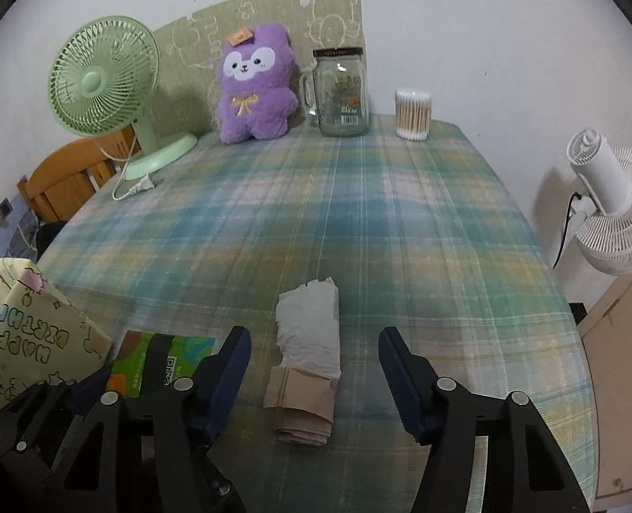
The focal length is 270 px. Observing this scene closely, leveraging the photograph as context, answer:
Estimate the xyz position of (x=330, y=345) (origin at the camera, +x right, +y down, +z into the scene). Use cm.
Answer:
(0.8, 4.8, 13.6)

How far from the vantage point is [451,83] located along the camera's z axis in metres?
0.36

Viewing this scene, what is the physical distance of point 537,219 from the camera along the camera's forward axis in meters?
0.52

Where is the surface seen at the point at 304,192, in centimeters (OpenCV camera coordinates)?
(-1.2, -6.6, 26.9)

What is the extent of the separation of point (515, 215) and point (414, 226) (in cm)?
12.2

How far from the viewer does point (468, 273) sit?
0.567 ft

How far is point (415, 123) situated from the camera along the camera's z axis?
13.17 inches

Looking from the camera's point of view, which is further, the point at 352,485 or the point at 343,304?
the point at 343,304

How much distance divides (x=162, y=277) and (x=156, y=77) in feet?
1.12

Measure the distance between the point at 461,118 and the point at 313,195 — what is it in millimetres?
382

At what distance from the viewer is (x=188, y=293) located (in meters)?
0.19

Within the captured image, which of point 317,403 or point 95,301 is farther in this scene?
point 95,301

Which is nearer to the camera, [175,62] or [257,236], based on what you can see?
[257,236]

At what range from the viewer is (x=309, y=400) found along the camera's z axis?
11.0cm

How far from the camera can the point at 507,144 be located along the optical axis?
0.41 meters

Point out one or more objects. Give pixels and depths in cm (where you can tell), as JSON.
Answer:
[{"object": "cotton-swab tub", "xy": [413, 109], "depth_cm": 32.0}, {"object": "green desk fan", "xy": [105, 94]}, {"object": "white floor fan", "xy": [614, 210]}, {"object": "purple plush toy", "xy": [254, 85], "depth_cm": 34.3}, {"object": "glass jar", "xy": [344, 94]}]

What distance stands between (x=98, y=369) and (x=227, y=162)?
31.6 cm

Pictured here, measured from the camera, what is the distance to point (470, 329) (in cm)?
14.2
